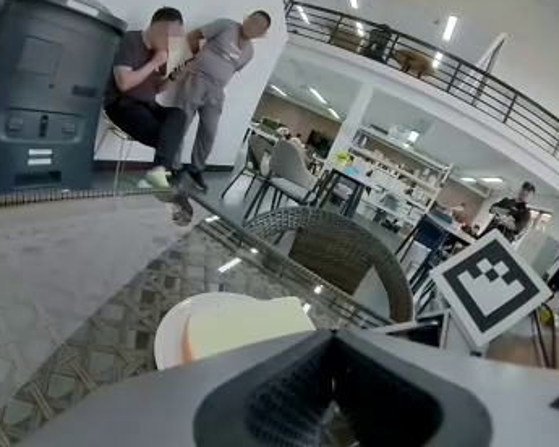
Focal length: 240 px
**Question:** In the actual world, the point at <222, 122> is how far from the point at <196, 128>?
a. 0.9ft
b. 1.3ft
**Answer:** b. 1.3ft

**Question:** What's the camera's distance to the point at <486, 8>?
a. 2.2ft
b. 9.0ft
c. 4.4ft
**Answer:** b. 9.0ft

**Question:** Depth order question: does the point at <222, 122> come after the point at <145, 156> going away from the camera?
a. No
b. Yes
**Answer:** b. Yes

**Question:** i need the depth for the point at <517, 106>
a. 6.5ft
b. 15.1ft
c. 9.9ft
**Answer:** c. 9.9ft

